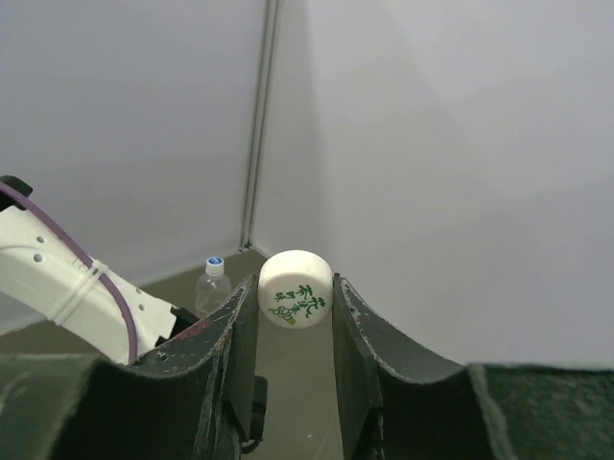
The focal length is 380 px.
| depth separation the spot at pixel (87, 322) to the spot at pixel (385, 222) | 0.498 metres |
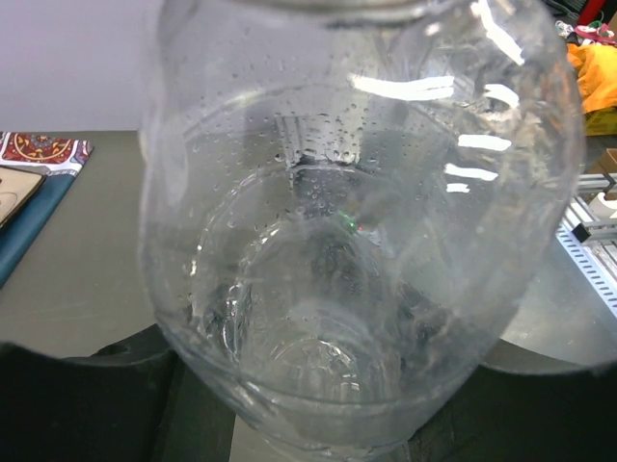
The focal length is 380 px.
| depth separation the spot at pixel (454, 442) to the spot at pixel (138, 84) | 0.627 metres |
